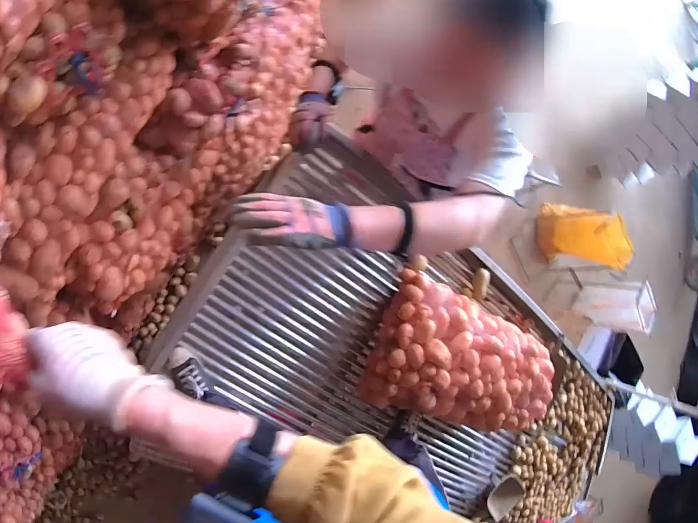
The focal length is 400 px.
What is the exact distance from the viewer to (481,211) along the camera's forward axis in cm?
64.4

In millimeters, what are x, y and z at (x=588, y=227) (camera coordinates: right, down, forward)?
(1286, -164, 1859)

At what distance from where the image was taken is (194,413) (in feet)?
0.856

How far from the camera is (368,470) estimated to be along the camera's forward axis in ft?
0.863

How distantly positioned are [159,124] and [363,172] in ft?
1.935

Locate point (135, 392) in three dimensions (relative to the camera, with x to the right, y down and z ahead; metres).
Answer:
(-0.146, 0.094, 0.243)

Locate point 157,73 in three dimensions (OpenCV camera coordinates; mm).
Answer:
(-386, -397, 705)

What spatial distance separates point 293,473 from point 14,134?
718 millimetres

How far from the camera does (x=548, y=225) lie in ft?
7.175

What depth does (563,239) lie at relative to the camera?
213.0cm

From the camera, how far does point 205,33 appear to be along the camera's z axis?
2.286 feet

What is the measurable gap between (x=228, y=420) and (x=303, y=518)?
0.301ft

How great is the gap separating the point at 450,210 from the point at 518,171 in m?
0.221

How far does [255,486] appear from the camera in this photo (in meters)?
0.244

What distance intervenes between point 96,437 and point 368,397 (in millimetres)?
1423

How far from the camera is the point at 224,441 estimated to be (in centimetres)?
25.0

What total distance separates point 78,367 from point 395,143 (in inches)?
33.74

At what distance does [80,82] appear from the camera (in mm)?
515
